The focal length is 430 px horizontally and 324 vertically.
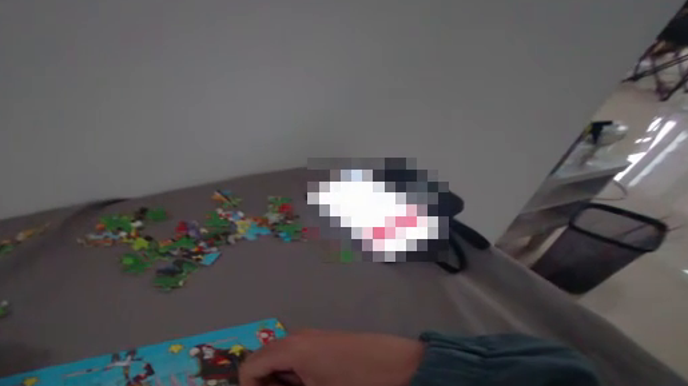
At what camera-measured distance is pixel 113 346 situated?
284 mm

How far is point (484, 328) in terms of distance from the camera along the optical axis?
1.206 ft

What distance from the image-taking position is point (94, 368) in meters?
0.263

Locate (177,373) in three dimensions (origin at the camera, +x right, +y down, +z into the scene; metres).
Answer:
(-0.120, 0.172, 0.270)

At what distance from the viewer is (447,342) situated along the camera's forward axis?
0.784ft

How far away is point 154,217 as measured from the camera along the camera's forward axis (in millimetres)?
452

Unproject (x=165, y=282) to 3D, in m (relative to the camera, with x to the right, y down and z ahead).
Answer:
(-0.161, 0.102, 0.361)

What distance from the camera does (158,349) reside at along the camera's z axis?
0.946ft

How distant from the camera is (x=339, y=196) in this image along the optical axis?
49.9 centimetres

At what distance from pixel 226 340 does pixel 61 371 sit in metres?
0.129

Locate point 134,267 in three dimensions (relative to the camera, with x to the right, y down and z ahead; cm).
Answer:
(-19.6, 8.7, 37.3)

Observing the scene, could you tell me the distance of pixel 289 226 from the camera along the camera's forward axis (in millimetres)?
469

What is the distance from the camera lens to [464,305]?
39.3 cm
